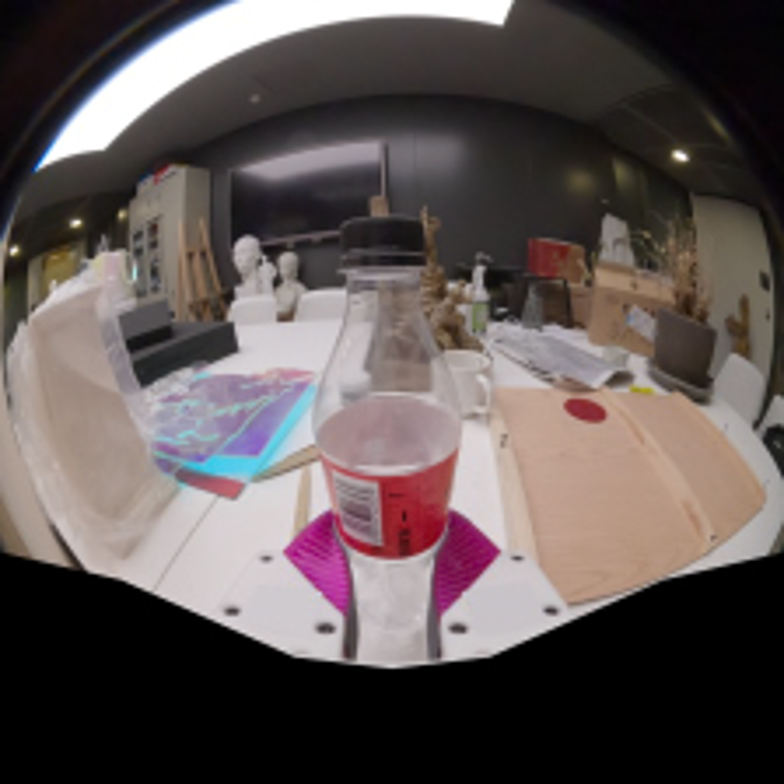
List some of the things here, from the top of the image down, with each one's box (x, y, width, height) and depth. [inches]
black television: [231, 140, 154, 105], 83.1 in
wooden easel: [178, 217, 50, 105], 86.9 in
white bust sculpture: [234, 234, 42, 64], 91.1 in
cardboard box: [528, 238, 56, 46], 73.2 in
white bust sculpture: [276, 252, 32, 63], 93.8 in
cardboard box: [588, 262, 88, 95], 30.2 in
cardboard box: [570, 284, 22, 45], 70.6 in
black box: [119, 301, 53, 53], 27.0 in
black box: [130, 322, 108, 63], 27.9 in
newspaper: [494, 329, 126, 59], 29.2 in
white mug: [444, 350, 46, 66], 17.4 in
colorful printed poster: [154, 368, 161, 129], 15.8 in

